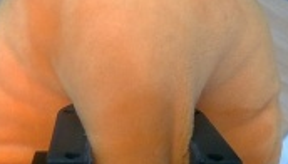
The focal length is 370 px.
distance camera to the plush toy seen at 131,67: 81 millimetres.
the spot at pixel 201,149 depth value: 82 millimetres.
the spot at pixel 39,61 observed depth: 95 millimetres.
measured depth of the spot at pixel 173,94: 84 millimetres.
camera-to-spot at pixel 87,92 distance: 83 millimetres.
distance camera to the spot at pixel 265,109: 122 millimetres.
